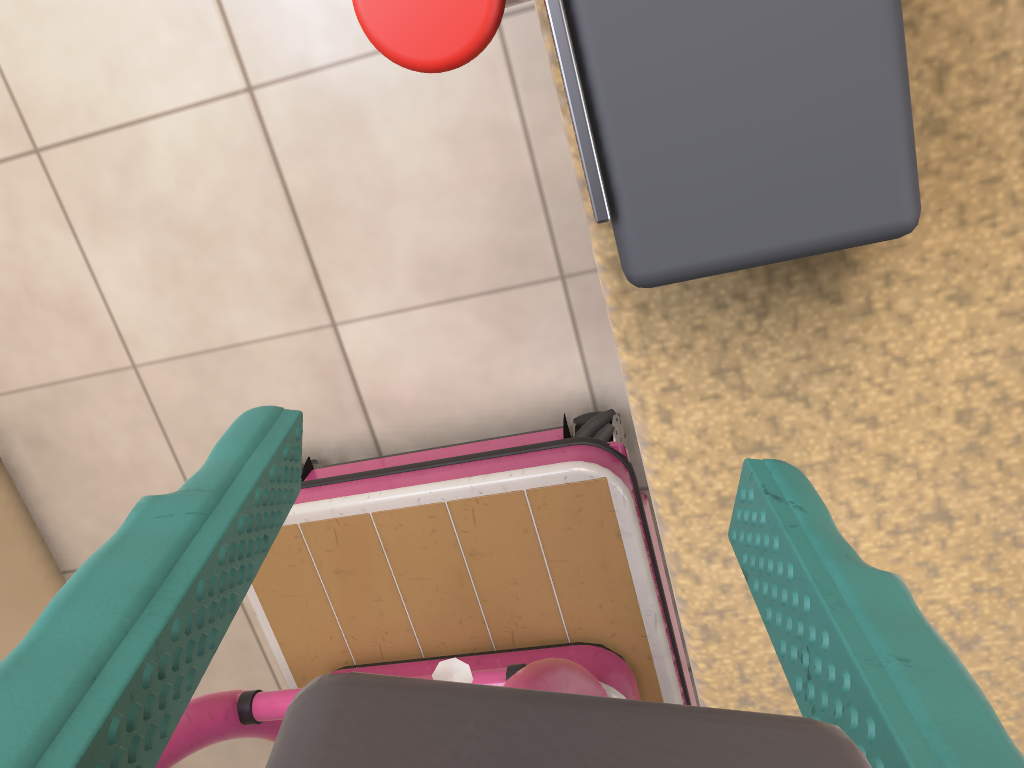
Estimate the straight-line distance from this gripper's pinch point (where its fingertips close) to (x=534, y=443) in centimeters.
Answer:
89.8

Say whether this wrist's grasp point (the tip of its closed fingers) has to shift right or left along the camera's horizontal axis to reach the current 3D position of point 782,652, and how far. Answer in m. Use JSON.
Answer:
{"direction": "right", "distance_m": 0.039}

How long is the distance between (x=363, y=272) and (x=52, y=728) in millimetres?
1047

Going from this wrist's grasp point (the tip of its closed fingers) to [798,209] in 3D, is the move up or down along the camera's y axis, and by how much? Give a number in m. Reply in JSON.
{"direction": "up", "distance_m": 0.057}

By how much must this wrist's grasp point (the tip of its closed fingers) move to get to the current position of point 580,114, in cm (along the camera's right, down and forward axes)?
(1.4, -7.8, 3.6)

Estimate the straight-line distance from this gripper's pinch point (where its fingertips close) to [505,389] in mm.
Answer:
974

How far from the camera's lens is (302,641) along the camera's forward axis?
111.7cm

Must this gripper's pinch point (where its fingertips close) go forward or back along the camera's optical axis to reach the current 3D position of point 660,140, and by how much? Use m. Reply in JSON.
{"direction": "forward", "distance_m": 0.036}

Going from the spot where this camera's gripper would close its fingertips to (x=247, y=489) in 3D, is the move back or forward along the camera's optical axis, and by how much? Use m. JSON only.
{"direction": "back", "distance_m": 0.035}

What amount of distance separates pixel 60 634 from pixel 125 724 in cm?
1.4

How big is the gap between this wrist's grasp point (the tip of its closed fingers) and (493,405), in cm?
98.6

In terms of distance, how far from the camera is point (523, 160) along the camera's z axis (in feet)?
3.344

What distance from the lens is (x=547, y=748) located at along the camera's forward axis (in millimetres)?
45

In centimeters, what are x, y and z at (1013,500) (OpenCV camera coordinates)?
(16.2, 3.8, 29.0)

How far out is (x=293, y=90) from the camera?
40.54 inches

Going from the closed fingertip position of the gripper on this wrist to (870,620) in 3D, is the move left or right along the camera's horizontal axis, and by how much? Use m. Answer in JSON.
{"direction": "right", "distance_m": 0.045}

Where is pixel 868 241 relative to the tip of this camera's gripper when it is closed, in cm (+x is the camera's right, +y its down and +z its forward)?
(8.1, -5.0, 4.0)

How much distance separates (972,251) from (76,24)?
3.531 feet

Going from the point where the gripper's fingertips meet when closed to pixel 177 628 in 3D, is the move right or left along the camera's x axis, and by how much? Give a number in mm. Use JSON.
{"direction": "left", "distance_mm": 40}

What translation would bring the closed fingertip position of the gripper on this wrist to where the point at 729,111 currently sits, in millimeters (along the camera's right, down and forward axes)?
(47, -77, 31)
